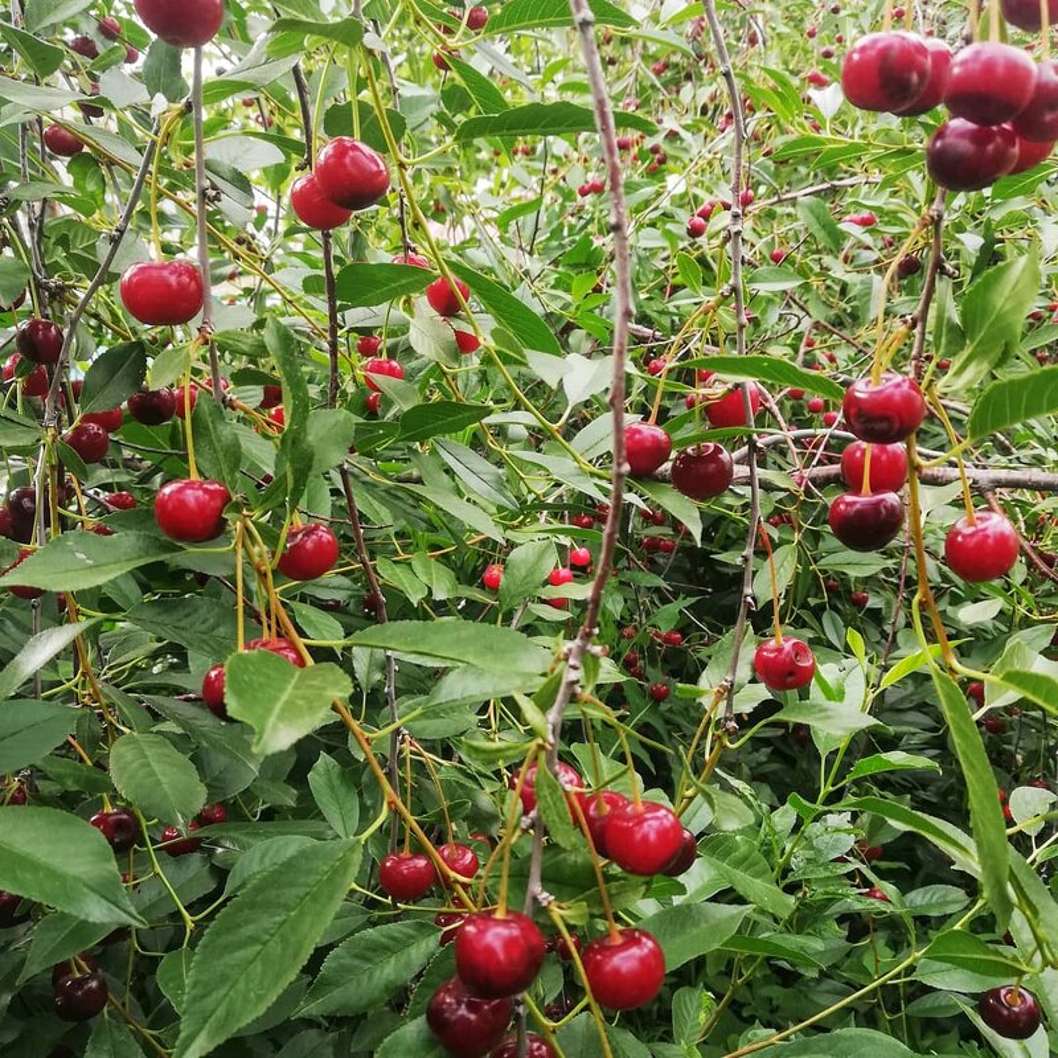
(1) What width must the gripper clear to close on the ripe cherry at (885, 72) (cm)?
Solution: 2.1 cm
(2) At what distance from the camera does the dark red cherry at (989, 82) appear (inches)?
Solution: 10.3 in
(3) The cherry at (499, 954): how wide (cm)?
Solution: 2.0 cm
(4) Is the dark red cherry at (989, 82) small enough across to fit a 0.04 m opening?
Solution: Yes
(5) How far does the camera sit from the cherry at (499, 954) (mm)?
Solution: 264 mm
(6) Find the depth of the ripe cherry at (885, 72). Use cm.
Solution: 28.2 cm
